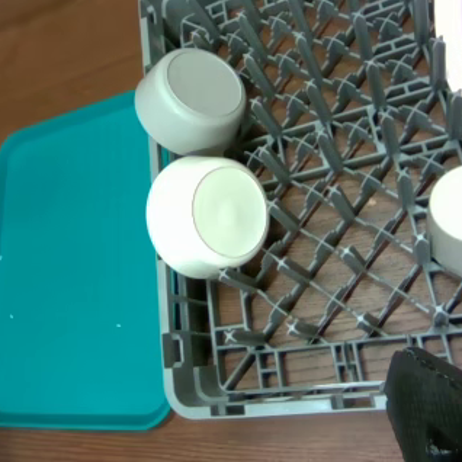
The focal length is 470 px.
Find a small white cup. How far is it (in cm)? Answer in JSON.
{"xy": [207, 198], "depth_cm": 40.9}
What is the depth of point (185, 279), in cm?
46.0
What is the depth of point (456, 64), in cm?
41.1
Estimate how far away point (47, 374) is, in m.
0.58
